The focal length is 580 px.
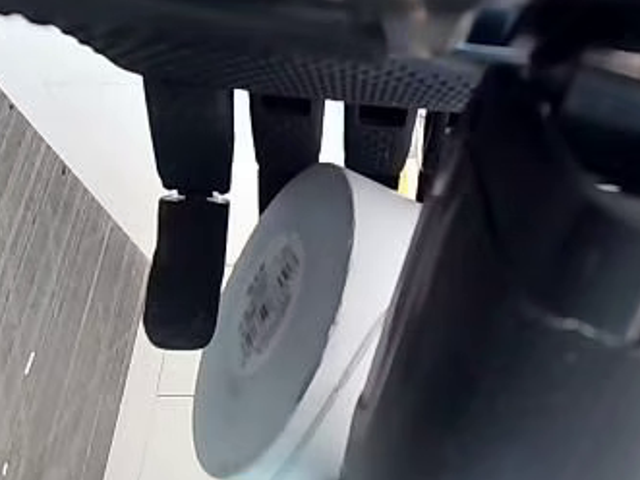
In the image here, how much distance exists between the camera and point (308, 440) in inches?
3.47

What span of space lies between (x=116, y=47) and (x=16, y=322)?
1.510m

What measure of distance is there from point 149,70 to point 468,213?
2.39 inches

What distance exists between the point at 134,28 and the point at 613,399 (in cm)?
5.7

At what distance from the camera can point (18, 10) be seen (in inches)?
2.68

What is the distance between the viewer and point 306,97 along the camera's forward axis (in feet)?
0.371

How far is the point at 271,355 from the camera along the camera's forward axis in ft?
0.325

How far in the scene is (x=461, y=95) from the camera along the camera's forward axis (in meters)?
0.093

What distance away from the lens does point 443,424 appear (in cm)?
5.4

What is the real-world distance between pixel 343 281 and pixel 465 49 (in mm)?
42

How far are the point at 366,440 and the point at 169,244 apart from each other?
9.2 cm

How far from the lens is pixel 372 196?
3.89 inches

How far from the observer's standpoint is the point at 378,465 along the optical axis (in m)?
0.062

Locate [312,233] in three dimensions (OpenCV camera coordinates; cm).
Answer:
(-0.1, -0.1, 10.3)

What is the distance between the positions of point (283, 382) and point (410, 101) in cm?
5.1

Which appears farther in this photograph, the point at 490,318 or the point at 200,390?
the point at 200,390

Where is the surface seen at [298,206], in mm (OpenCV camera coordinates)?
(-4, -6, 112)

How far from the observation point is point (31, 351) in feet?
4.818

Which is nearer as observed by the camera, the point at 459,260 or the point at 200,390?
the point at 459,260

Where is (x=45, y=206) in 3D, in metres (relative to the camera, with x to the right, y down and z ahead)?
(-0.656, -0.083, 1.552)
